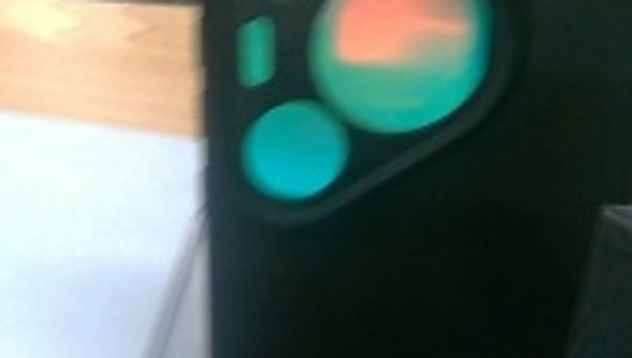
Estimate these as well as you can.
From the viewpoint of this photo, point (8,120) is 0.282 meters away.
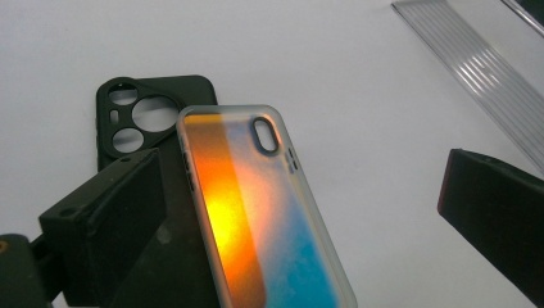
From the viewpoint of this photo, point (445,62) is 0.298 meters away.
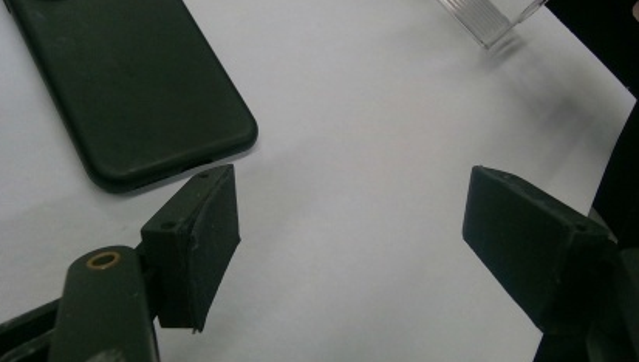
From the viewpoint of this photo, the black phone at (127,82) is 0.152 meters away.
